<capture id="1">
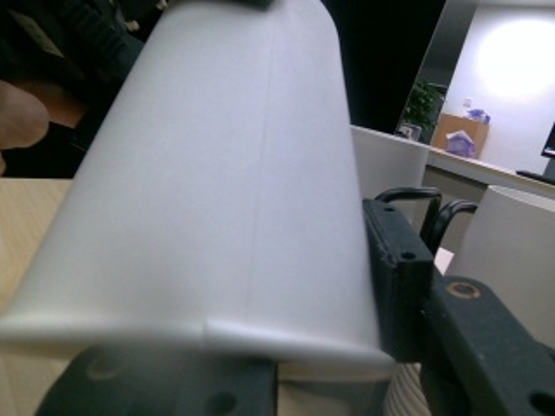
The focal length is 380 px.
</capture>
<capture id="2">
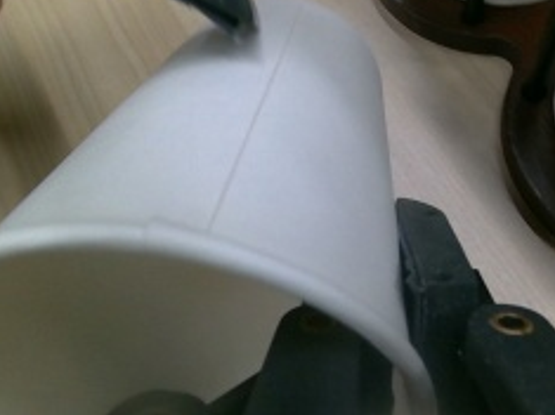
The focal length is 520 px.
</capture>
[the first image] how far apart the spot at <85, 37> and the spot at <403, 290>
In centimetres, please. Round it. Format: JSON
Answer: {"value_cm": 14}
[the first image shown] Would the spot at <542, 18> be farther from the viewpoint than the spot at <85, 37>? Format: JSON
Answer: {"value": true}
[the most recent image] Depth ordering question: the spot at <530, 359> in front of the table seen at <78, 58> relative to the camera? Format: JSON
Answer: {"value": true}
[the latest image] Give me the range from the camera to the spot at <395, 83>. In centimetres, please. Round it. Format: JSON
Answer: {"value_cm": 19}
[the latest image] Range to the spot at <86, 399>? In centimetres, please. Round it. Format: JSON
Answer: {"value_cm": 9}
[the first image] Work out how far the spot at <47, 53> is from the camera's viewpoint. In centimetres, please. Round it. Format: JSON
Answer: {"value_cm": 14}
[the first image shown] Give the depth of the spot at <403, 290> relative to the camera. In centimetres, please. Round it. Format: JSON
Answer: {"value_cm": 7}
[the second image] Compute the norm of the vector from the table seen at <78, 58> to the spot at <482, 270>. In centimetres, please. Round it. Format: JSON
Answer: {"value_cm": 18}
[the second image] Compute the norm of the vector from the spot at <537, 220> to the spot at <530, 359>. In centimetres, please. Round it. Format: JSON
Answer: {"value_cm": 12}
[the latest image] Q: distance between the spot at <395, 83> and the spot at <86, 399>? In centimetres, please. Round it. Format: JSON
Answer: {"value_cm": 15}
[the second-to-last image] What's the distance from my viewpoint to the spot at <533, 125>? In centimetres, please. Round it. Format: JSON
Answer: {"value_cm": 202}
